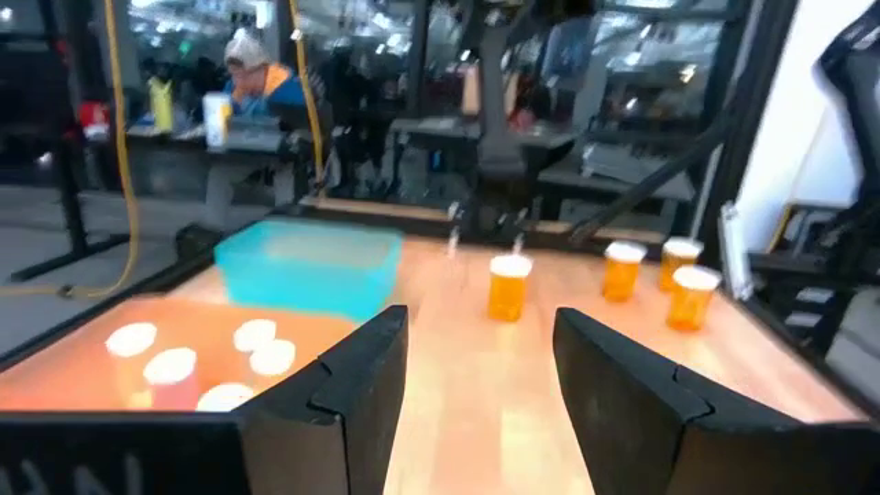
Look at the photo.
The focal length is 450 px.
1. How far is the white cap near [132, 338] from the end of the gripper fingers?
12.2 inches.
